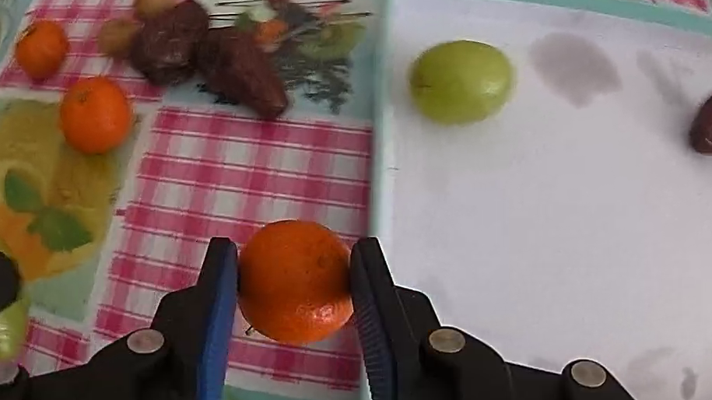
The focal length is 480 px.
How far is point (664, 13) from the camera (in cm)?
21.8
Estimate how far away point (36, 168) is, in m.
0.234
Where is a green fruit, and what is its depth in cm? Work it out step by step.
Pixel: (457, 81)
Edge pixels: (462, 40), (462, 123)
Apparent size = 123 - 40 = 83 px
Physical size ≈ 3.7 cm
Depth = focal length × physical size / apparent size = 480 × 3.7 / 83 = 21.4 cm
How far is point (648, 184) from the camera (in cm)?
19.7
